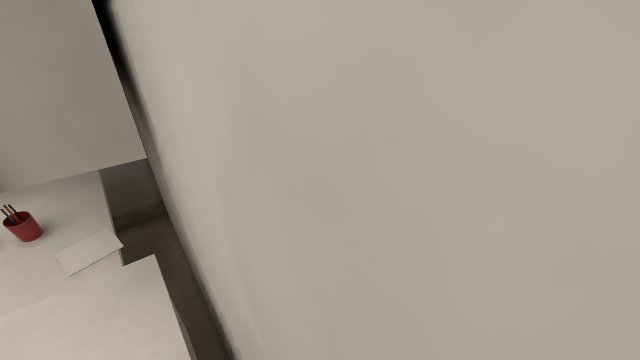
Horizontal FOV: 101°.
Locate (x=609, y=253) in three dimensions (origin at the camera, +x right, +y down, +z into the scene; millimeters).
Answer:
(66, 17, 61)

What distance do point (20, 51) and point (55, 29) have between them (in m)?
0.10

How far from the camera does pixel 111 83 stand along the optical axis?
0.83 m

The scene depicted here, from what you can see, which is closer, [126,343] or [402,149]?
[402,149]

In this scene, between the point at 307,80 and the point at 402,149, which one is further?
the point at 307,80

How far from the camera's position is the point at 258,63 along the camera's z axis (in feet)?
0.54

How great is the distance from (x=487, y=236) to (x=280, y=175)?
0.14 metres

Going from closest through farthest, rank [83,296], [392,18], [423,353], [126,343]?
1. [392,18]
2. [423,353]
3. [126,343]
4. [83,296]

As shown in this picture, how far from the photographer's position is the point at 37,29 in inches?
26.42

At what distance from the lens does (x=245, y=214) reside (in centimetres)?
30.1

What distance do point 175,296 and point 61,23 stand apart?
5.646 feet

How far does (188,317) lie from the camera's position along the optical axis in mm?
1779

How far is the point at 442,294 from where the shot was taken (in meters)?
0.10

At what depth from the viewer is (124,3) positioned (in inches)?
20.62

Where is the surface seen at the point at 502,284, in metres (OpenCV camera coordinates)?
(0.057, 0.033, 0.084)

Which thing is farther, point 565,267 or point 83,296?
point 83,296

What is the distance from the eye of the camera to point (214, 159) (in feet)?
1.10

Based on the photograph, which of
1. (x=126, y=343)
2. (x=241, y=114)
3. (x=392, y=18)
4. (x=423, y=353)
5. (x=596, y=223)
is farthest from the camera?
(x=126, y=343)

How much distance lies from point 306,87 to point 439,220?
87mm

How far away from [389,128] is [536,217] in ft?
0.17

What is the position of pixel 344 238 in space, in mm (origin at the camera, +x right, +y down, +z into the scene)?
(14, 33, 149)

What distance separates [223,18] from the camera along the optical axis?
18.5cm

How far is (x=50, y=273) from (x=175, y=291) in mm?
834
